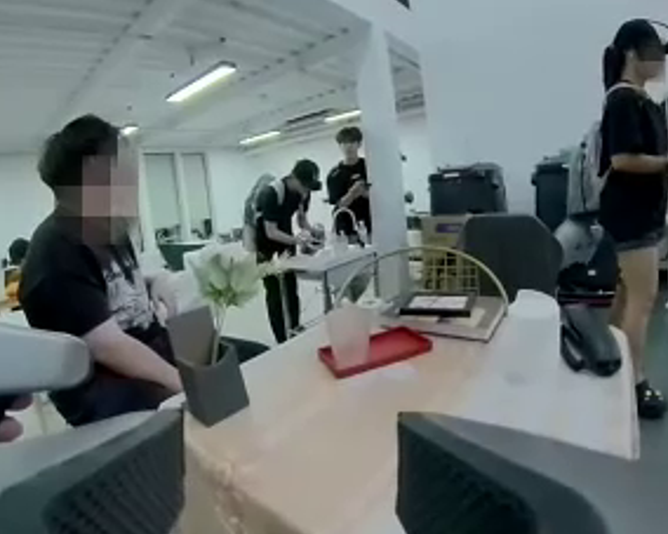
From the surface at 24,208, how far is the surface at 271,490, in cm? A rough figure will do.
550

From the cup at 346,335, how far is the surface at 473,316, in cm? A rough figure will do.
28

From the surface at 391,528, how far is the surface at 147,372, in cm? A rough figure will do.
67

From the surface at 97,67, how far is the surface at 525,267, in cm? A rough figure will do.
372

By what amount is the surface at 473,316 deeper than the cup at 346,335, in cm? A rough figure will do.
10

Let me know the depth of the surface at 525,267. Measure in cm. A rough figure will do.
134

